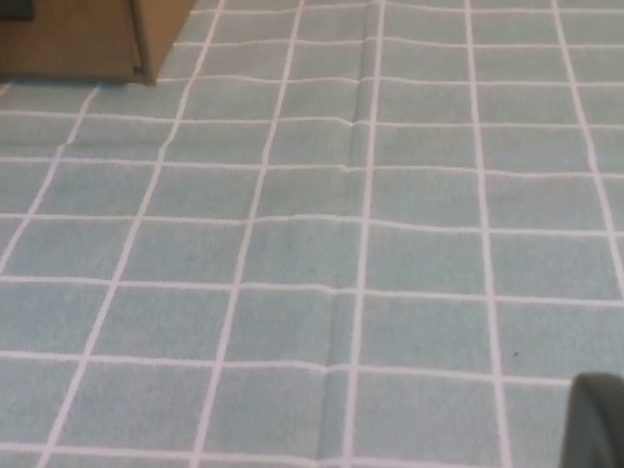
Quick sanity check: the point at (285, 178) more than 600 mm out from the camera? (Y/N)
N.

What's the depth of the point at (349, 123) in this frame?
42.8 cm.

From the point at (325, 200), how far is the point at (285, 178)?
2.4 cm.

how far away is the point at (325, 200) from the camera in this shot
38.0 cm.

